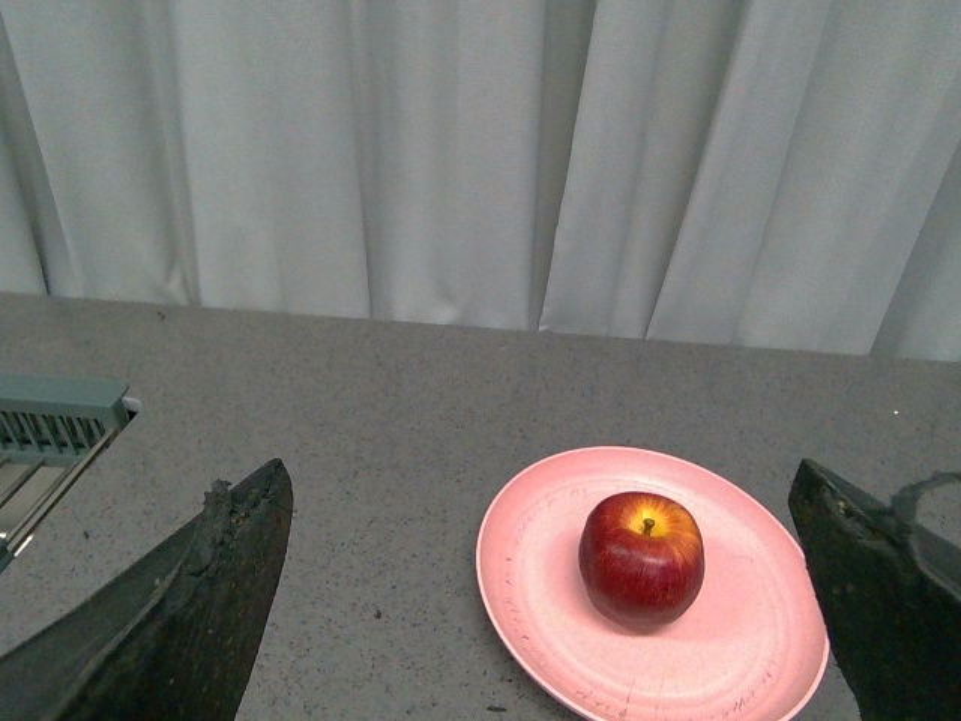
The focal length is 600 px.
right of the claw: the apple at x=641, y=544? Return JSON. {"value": true}
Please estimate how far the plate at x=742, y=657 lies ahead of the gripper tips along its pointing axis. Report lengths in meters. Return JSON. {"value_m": 0.152}
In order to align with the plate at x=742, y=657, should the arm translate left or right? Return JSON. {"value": "right"}
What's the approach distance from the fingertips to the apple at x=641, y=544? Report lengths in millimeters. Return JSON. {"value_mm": 176}
